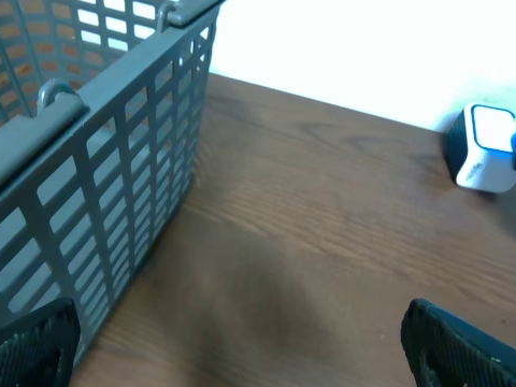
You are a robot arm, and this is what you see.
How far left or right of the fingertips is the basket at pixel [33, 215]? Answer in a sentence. Relative to the jaws, the side-to-side position of the basket is 3.5 in left.
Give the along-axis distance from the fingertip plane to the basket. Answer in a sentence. Along the tool axis, the basket sits beyond the tool tip by 2.4 in.
